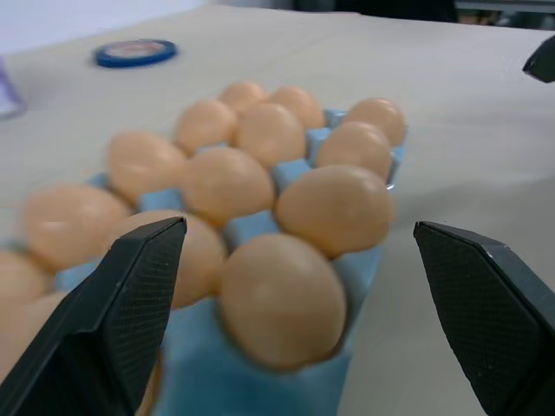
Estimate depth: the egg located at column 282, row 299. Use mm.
Around 108 mm

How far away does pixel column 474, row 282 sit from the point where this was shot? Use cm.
Around 7.4 cm

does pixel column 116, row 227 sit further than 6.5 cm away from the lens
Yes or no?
Yes

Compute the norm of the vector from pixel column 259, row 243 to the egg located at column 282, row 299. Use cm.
Around 2.4 cm

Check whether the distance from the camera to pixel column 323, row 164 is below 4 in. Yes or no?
No

